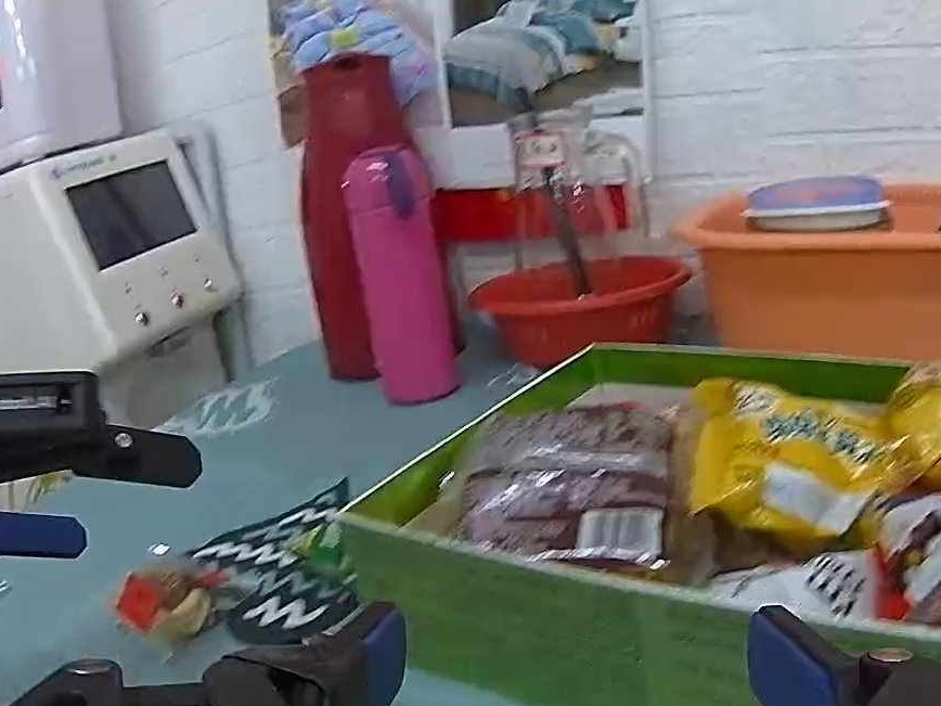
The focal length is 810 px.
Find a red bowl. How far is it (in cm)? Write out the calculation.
Location: (576, 311)
Edge pixels: (495, 327), (686, 283)
Size in pixels = √((686 − 495)² + (327 − 283)²) = 196 px
Actual size ≈ 15.4 cm
Distance from the camera = focal length × actual size ÷ size in pixels = 810 × 15.4 ÷ 196 = 63.6 cm
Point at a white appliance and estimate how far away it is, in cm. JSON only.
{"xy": [76, 255], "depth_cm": 65.6}
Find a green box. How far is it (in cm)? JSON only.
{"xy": [607, 625], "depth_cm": 24.6}
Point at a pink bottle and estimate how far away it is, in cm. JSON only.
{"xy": [402, 272], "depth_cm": 58.8}
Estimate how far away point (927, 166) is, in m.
0.64
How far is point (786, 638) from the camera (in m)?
0.11
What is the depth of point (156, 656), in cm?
33.8
